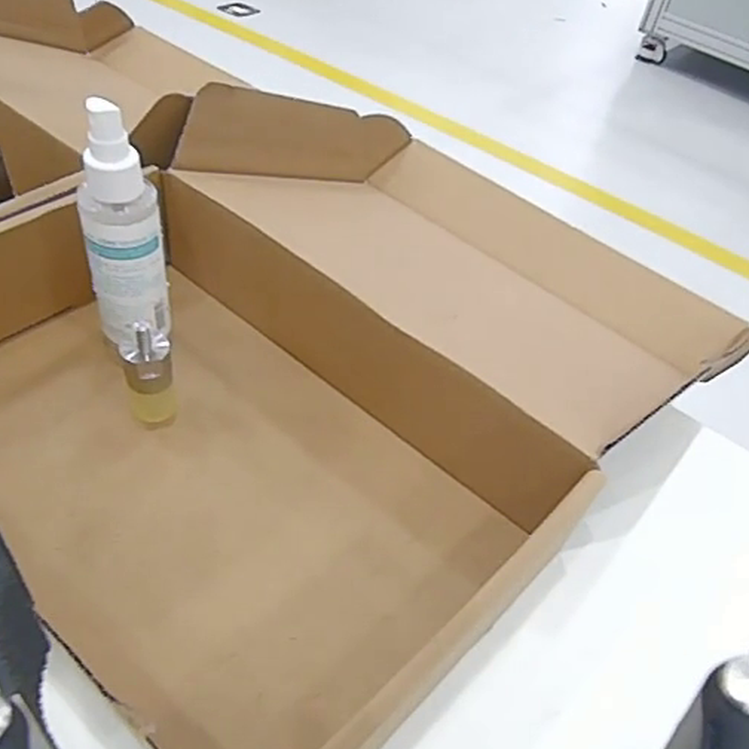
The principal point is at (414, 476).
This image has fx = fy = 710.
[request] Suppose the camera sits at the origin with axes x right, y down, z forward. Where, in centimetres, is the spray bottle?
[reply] -14.1, -12.8, 36.1
